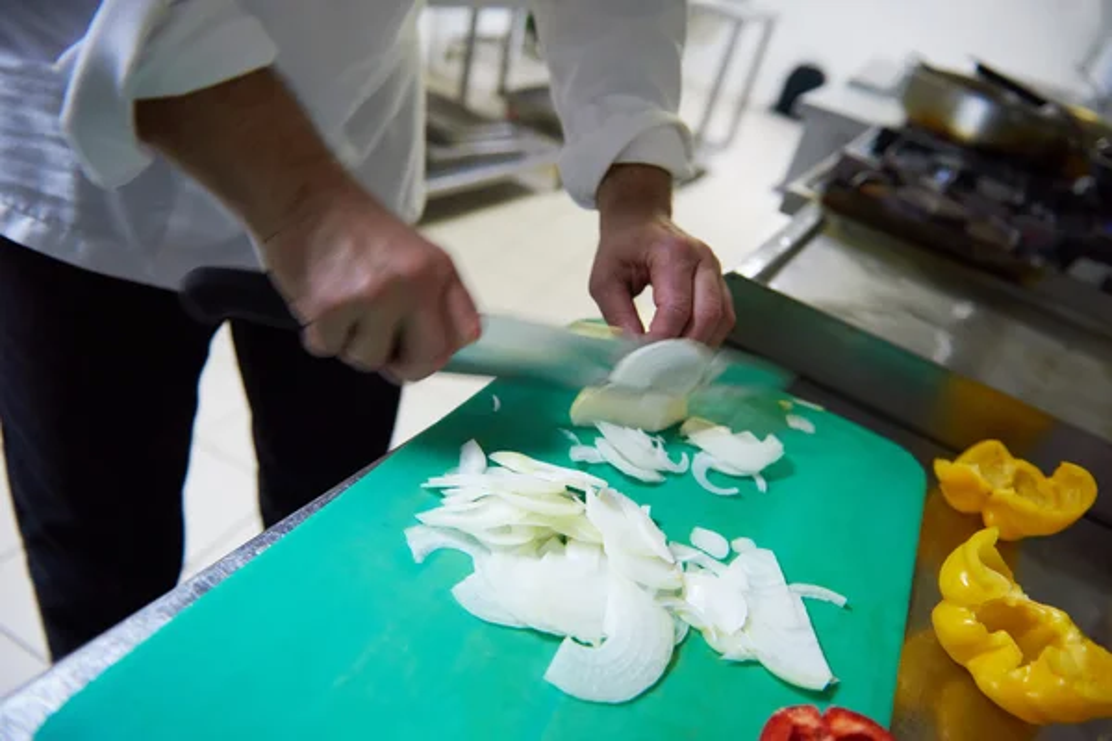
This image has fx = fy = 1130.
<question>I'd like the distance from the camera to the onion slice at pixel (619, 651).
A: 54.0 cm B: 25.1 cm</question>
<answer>A: 54.0 cm</answer>
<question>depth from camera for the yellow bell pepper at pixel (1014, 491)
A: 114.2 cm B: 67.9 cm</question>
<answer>B: 67.9 cm</answer>
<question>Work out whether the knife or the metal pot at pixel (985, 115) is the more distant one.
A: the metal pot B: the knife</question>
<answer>A: the metal pot</answer>
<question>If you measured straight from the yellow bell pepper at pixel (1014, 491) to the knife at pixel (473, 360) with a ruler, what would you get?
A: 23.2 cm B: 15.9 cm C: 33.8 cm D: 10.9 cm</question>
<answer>C: 33.8 cm</answer>
